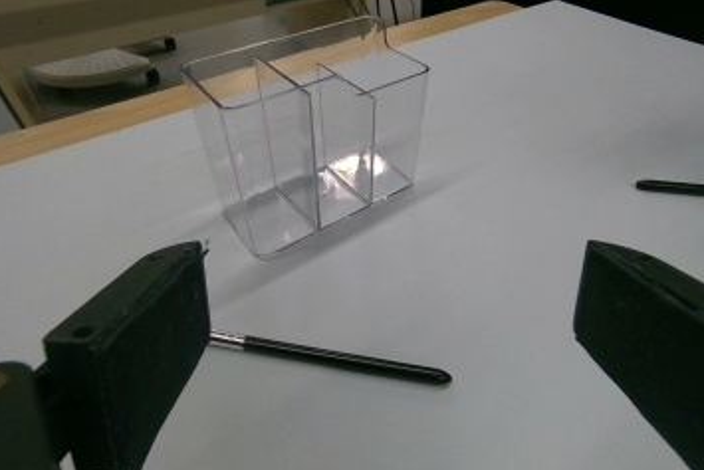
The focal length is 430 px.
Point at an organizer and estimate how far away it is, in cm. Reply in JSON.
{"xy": [308, 100], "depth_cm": 21.0}
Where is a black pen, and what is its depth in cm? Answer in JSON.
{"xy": [342, 359], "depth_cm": 21.0}
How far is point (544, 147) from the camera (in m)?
0.34
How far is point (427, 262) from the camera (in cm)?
25.9
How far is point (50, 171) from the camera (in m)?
0.33
